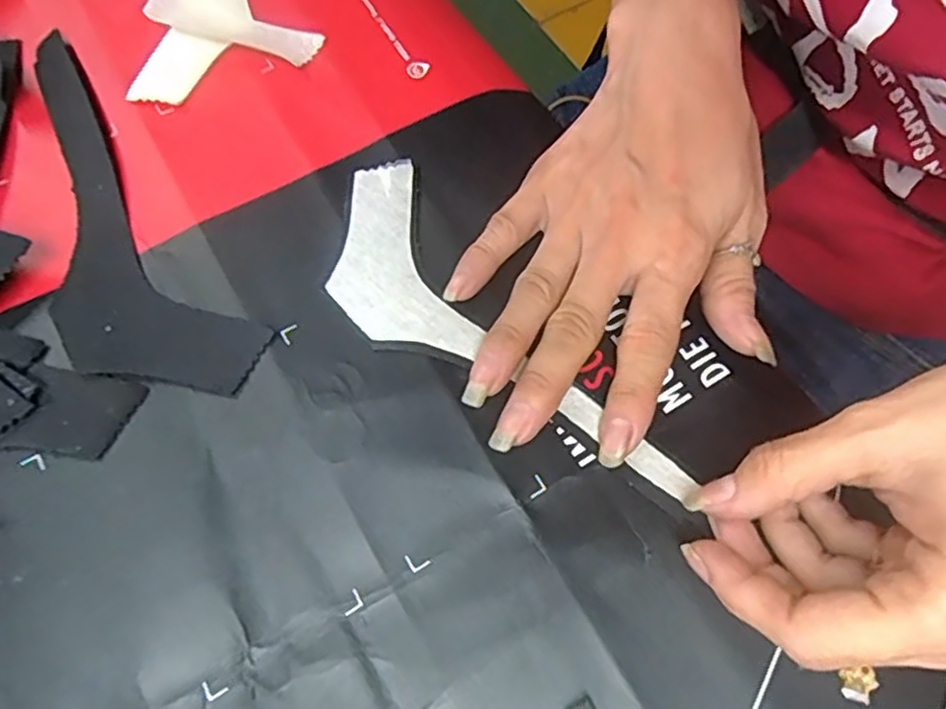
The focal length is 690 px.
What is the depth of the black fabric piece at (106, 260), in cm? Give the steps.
Edge pixels: (36, 53), (254, 367)
True size ≈ 14.9 cm
Size in pixels = √((254 − 36)² + (367 − 53)²) = 382 px
Distance from the camera = focal length × true size / size in pixels = 690 × 14.9 / 382 = 26.9 cm
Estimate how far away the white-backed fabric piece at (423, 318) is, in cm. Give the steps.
Edge pixels: (381, 165), (686, 503)
True size ≈ 16.9 cm
Size in pixels = √((686 − 381)² + (503 − 165)²) = 455 px
Distance from the camera = focal length × true size / size in pixels = 690 × 16.9 / 455 = 25.6 cm
